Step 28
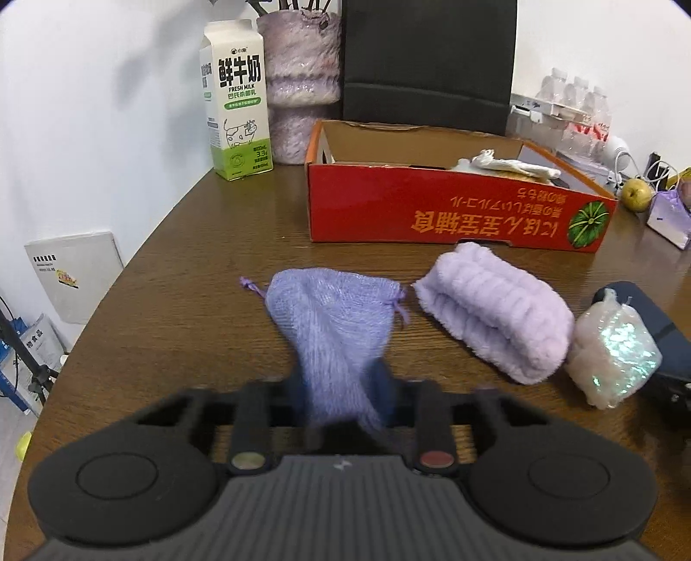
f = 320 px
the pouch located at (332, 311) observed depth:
18.9 centimetres
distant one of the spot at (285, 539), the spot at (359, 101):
the spot at (359, 101)
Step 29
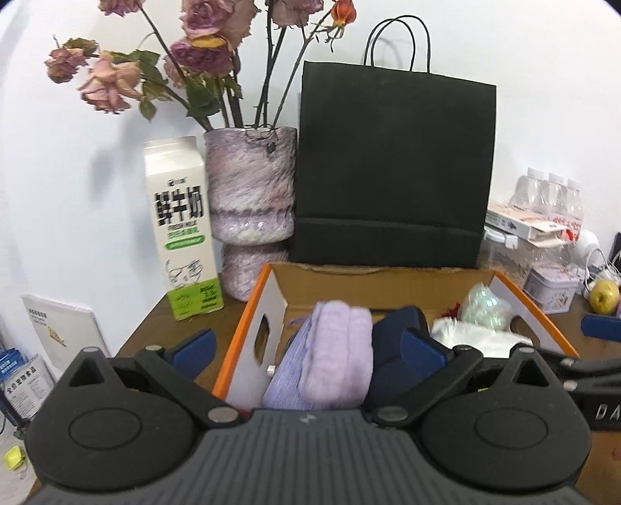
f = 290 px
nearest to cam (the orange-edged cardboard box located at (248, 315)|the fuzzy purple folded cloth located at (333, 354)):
the fuzzy purple folded cloth
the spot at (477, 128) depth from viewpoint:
28.4 centimetres
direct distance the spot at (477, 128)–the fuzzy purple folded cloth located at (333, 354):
30.5 centimetres
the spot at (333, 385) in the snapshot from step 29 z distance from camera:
20.4 centimetres
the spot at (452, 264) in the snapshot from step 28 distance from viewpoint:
17.9 centimetres
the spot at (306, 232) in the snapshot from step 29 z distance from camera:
36.0 centimetres
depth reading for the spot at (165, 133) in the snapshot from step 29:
42.2 centimetres
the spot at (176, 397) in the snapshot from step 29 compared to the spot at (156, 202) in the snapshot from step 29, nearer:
the spot at (176, 397) in the snapshot from step 29
